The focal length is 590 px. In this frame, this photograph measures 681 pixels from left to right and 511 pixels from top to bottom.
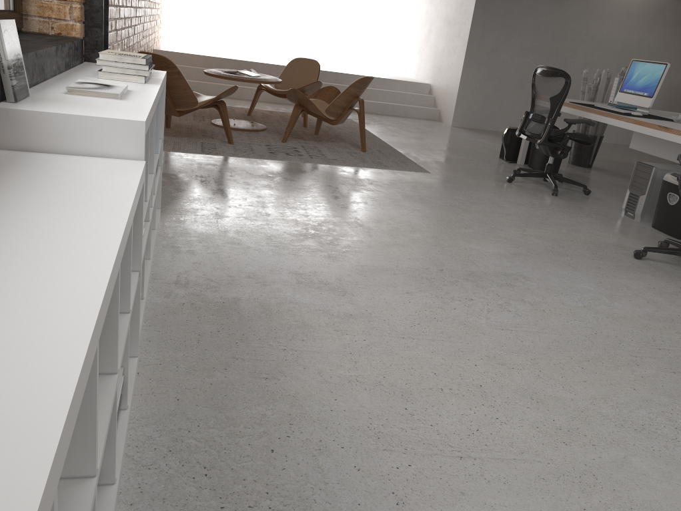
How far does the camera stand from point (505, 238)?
3.86m

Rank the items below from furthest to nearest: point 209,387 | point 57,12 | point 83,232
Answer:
point 57,12 → point 209,387 → point 83,232

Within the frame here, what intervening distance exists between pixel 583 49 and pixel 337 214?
7.00m

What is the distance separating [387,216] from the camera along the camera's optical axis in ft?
13.0

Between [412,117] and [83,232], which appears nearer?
[83,232]

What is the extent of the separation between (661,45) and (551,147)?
5509 millimetres

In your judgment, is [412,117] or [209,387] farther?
[412,117]

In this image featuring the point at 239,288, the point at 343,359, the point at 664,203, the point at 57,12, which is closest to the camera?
the point at 343,359

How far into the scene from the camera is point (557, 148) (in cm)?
541

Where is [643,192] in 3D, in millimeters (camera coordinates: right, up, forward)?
(2433, 510, 4726)

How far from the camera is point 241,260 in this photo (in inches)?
115

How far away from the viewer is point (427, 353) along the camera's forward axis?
2298 millimetres

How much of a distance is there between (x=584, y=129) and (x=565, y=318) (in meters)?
4.93

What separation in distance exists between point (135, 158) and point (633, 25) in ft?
31.2

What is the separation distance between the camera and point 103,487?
1403 millimetres

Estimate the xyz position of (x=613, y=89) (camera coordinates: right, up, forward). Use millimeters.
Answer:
(2913, 1765, 6223)

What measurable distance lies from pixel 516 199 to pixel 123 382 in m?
3.99

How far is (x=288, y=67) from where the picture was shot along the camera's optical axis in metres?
7.36

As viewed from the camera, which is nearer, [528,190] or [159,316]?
[159,316]

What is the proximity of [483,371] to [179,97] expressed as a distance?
3.82 meters

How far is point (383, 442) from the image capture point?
5.81 ft

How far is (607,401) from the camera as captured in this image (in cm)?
216

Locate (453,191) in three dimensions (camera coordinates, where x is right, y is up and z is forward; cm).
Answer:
(95, 53, 490)
